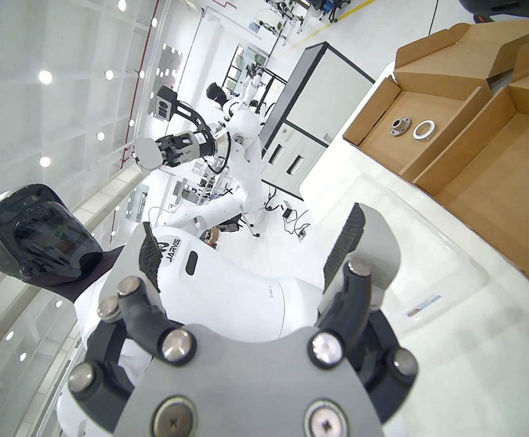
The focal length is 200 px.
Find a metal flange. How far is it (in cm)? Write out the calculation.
Position in the image: (399, 126)
Edges: (392, 134), (408, 118)
Apparent size = sqrt((408 - 392)^2 + (134 - 118)^2) = 23 px
Actual size: about 5.7 cm
Distance = focal length * actual size / apparent size = 200 * 5.7 / 23 = 49.6 cm
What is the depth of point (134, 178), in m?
4.918
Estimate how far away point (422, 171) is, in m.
0.362
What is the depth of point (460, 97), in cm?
38.6
